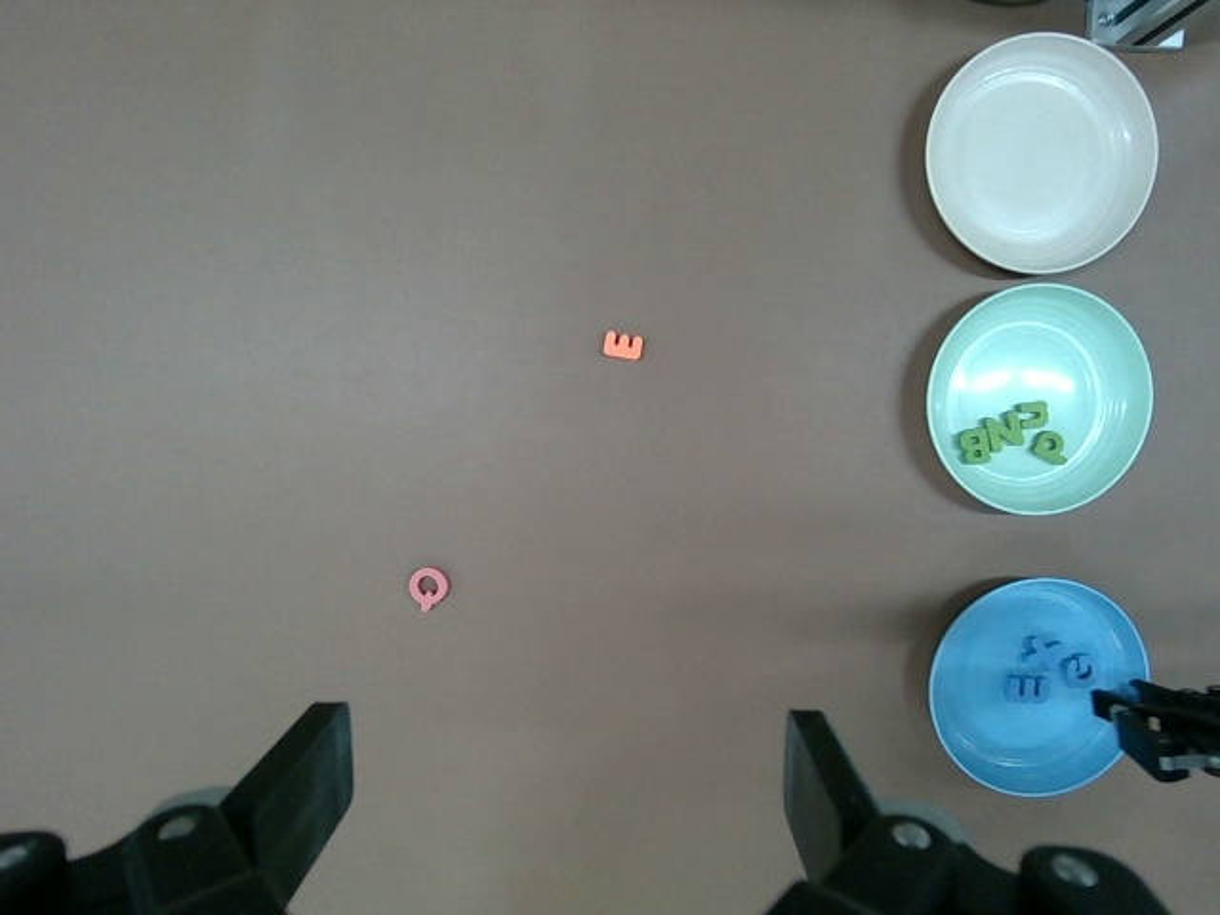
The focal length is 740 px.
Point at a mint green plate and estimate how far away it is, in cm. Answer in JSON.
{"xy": [1039, 342], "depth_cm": 64.3}
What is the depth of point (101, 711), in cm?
64.7
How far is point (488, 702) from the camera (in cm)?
65.7
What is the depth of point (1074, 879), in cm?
9.3
